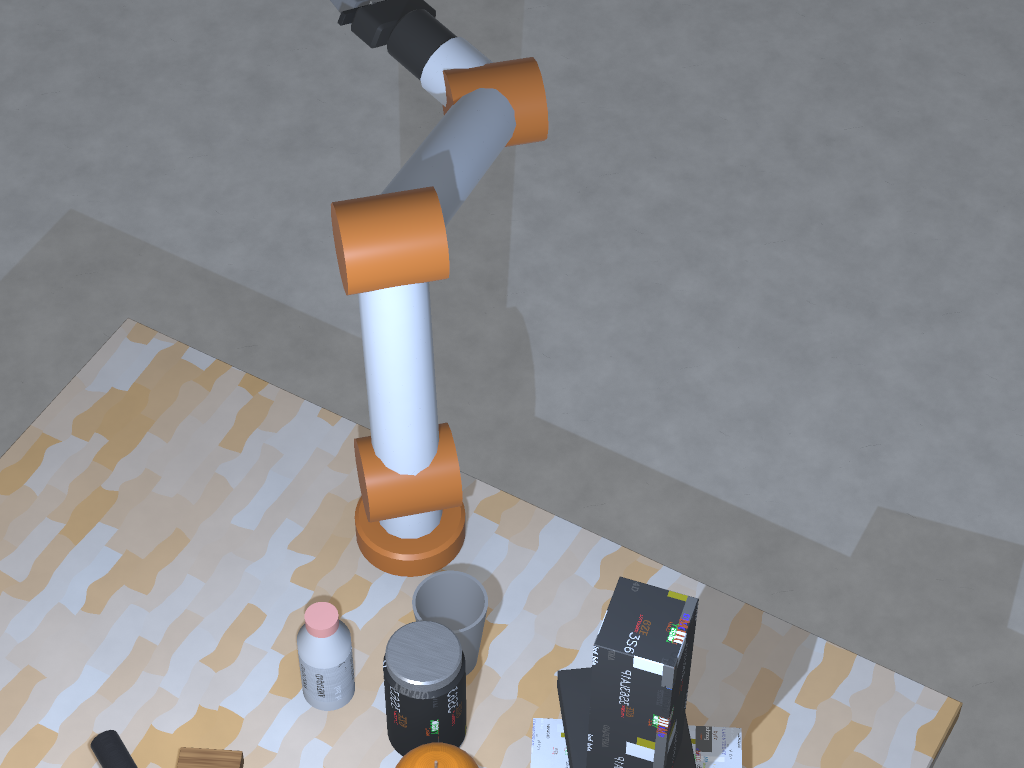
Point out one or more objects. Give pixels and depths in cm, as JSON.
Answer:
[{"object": "box", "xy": [640, 677], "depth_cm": 183.3}, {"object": "cup", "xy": [454, 608], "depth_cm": 212.6}]

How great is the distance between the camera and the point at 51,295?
3.276 meters

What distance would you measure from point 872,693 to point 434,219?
2.007 feet

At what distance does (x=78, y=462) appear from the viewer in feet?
7.509

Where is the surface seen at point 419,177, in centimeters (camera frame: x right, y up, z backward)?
(-8.1, 18.1, -200.4)

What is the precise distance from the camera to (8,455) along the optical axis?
7.526 feet

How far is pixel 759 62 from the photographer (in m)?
3.598

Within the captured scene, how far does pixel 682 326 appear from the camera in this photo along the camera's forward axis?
3.245m

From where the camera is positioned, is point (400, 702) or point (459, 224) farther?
point (459, 224)

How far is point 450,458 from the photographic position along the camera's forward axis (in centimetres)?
212.5

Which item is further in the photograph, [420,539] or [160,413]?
[160,413]

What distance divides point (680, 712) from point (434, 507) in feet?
1.105

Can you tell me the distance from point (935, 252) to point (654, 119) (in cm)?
48.5

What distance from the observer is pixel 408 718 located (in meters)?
2.011

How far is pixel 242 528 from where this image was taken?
2.238 meters

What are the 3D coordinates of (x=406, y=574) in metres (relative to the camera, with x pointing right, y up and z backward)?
(-0.101, -0.182, -2.194)

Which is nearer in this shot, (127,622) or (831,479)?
(127,622)

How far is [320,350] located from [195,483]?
952mm
